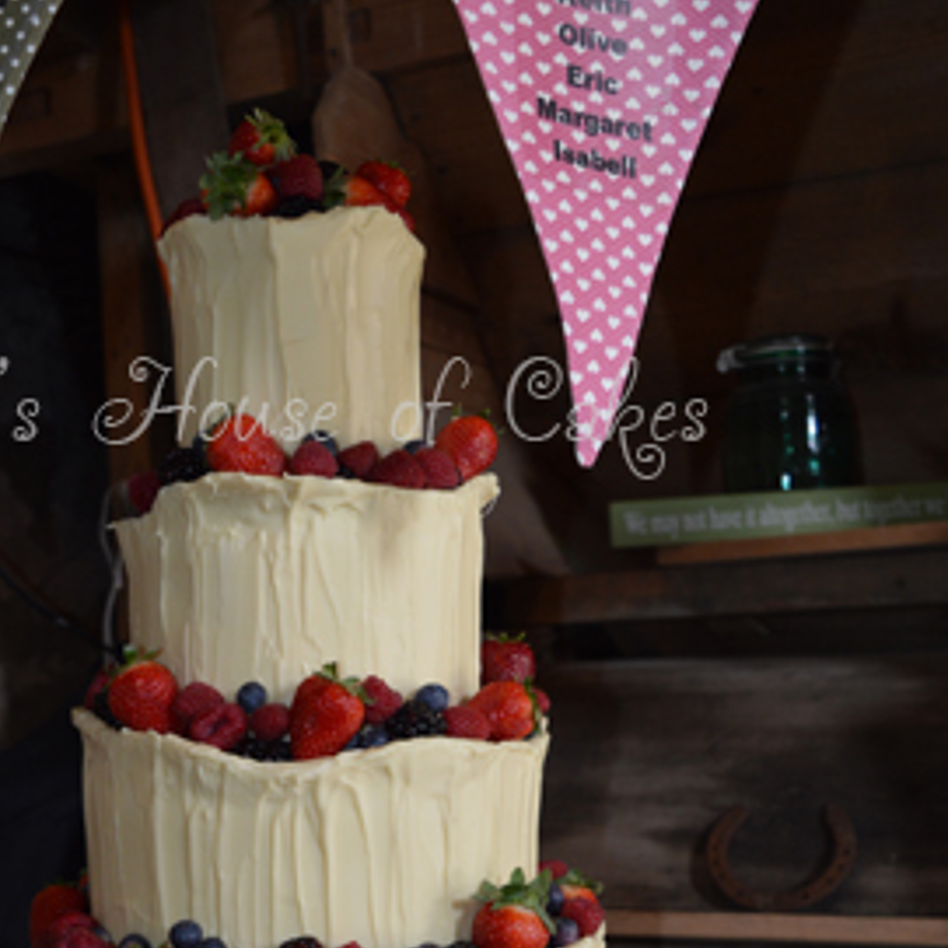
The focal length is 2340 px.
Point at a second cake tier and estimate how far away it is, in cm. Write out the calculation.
Pixel: (306, 837)
Opposite edges: (89, 841), (536, 834)
Apparent size = √((536 - 89)² + (841 - 834)²) = 447 px
Actual size ≈ 24.4 cm
Distance from the camera = focal length × actual size / apparent size = 2340 × 24.4 / 447 = 127.7 cm
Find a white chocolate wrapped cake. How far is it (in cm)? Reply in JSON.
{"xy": [313, 844], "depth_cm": 126.4}
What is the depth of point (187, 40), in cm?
182.2
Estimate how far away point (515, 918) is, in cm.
126.9
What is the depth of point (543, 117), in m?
1.234
